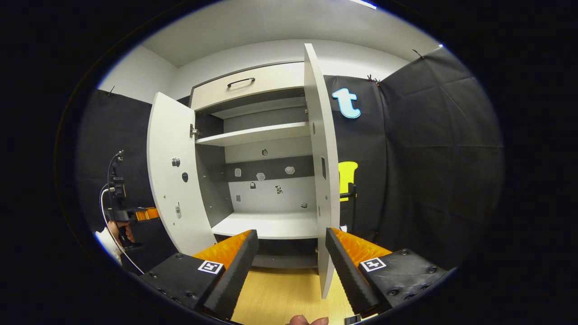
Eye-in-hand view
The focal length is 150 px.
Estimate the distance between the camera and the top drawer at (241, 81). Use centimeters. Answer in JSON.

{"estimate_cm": 46}

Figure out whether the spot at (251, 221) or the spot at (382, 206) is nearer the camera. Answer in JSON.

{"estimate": "spot at (251, 221)"}

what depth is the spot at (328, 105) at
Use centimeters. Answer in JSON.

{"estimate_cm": 20}

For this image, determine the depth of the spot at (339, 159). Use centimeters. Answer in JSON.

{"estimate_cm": 97}

